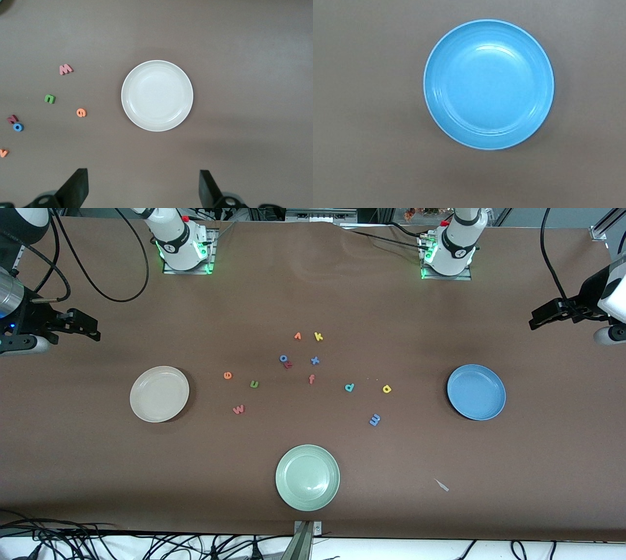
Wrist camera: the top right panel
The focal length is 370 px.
Operator: Determine the physical width of the blue plate located at (488, 84). [millimetres] Just the number.
Robot: 197
Operator: How far does the camera sit from the blue plate located at (488, 84) in millimetres? Just the number.
Robot: 579
